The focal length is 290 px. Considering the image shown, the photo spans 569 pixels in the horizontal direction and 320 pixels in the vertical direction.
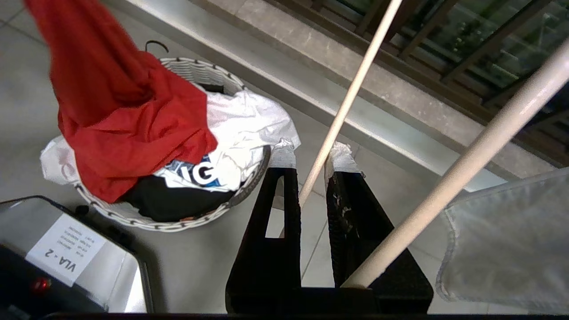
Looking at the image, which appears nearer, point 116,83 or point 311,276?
point 116,83

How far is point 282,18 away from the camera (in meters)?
0.783

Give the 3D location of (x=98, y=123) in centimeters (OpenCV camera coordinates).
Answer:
(-32.4, -6.1, 49.1)

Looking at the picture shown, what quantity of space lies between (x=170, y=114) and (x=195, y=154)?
8.3cm

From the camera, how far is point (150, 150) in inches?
19.61

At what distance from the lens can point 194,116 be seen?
1.765 ft

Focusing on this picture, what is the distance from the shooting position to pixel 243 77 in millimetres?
1017

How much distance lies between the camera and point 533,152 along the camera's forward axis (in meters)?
0.793

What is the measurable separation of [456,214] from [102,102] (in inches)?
24.07

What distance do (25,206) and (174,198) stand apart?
0.987 ft

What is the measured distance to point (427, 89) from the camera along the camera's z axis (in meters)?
0.777

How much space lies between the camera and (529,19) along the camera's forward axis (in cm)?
57.3

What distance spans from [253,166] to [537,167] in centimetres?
80.8

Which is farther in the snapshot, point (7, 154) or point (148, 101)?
point (7, 154)

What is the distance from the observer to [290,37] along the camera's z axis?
770 millimetres

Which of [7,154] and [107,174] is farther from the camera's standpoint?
[7,154]

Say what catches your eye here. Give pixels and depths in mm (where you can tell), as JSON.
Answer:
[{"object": "garment", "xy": [120, 115], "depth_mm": 498}, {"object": "black shirt", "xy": [174, 202], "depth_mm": 546}, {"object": "white cloth", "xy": [248, 119], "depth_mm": 578}, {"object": "wire", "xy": [355, 84]}]

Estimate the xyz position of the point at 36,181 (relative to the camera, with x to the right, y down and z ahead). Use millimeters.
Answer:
(-703, 62, 797)
